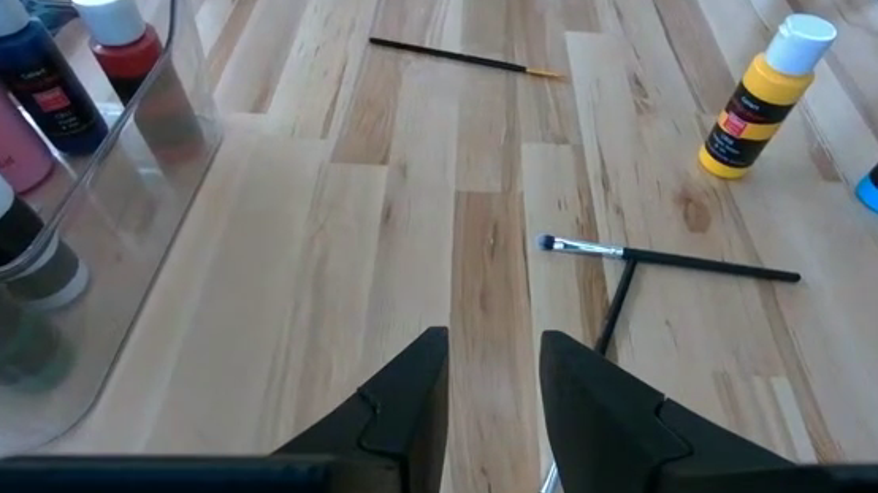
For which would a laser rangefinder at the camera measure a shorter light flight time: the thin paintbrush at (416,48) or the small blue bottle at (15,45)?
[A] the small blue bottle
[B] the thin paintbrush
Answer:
A
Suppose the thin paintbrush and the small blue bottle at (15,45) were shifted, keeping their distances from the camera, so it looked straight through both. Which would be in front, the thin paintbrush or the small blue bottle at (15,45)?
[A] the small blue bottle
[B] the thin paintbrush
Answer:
A
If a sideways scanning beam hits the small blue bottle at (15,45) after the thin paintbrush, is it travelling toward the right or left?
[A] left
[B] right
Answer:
A
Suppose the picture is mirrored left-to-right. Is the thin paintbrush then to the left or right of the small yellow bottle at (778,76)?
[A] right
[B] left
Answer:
A
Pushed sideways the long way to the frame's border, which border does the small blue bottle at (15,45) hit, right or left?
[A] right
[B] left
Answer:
A
